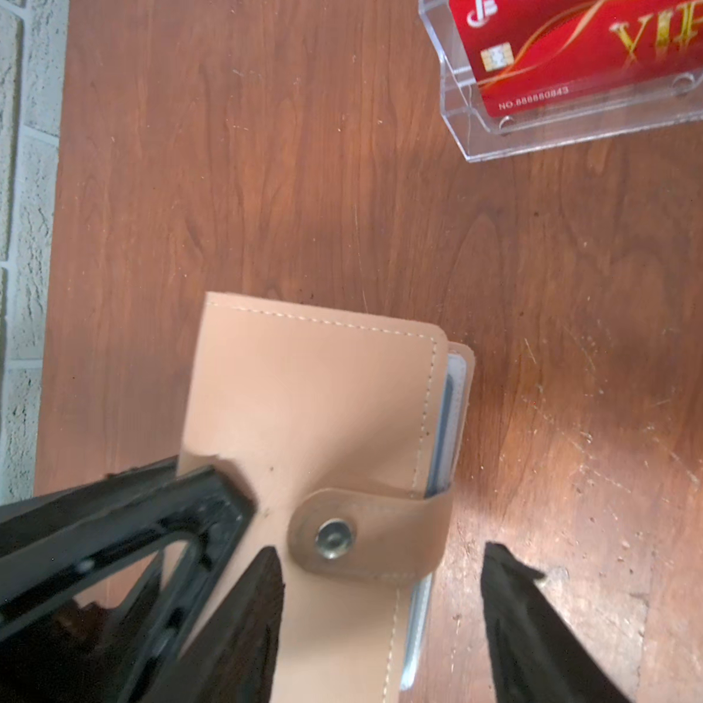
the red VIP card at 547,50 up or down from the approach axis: Up
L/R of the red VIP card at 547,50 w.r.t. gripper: Right
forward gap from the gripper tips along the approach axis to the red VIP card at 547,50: 10.8 centimetres
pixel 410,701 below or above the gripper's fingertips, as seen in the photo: Below
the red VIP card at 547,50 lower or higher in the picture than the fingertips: Higher
